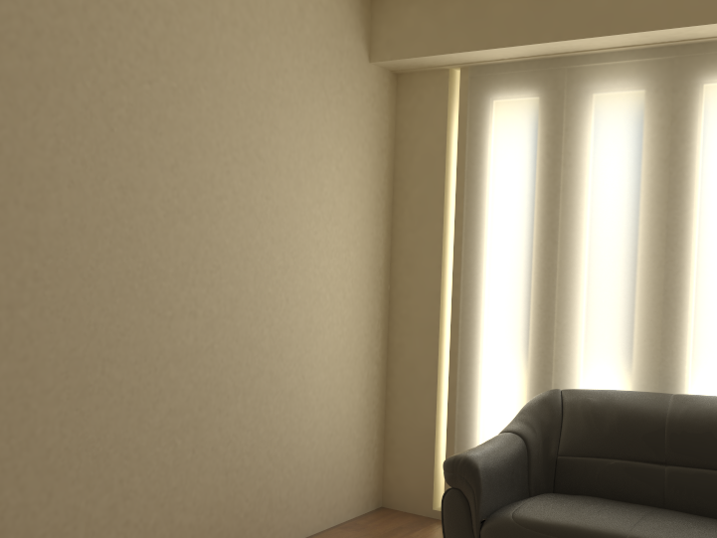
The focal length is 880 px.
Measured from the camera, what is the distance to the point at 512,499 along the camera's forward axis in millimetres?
4041

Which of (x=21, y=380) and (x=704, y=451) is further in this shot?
(x=704, y=451)

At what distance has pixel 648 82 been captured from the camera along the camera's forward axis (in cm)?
443

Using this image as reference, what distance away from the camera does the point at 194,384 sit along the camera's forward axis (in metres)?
3.93

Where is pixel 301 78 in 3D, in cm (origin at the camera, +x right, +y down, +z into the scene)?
(-29, -97, 450)

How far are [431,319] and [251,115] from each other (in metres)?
1.67

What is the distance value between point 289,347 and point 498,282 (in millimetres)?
1227

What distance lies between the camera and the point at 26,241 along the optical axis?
10.4ft

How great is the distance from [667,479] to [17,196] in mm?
2963

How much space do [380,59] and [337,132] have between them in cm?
53

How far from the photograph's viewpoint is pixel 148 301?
368cm

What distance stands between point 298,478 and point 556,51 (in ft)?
8.51

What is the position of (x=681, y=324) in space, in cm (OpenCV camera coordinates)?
(158, 27, 433)

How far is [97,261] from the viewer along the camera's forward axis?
136 inches

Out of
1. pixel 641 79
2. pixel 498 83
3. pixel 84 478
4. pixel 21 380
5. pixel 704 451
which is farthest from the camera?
pixel 498 83

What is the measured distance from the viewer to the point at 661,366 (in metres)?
4.38

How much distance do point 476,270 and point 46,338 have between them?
249 cm

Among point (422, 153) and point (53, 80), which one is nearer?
point (53, 80)

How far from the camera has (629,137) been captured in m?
4.48

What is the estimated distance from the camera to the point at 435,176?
5113 millimetres

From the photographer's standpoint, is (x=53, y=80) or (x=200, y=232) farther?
(x=200, y=232)

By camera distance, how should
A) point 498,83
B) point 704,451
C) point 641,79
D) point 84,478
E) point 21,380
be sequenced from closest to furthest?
point 21,380 < point 84,478 < point 704,451 < point 641,79 < point 498,83

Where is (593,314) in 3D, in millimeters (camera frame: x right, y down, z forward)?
(1214, 237, 4574)
